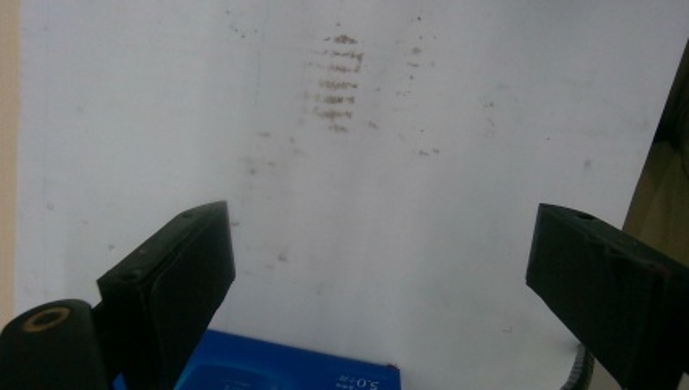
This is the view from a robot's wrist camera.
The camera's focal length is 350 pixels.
How far away does the point at (333, 361) sit from the point where this was shot?
A) 303 mm B) 441 mm

A) 303 mm

In this picture, how far from the camera is the point at (585, 39)?
A) 253 mm B) 775 mm C) 367 mm D) 534 mm

A) 253 mm

How far from the camera would you say the point at (127, 96) is?
A) 92 mm B) 510 mm C) 288 mm D) 163 mm

C) 288 mm

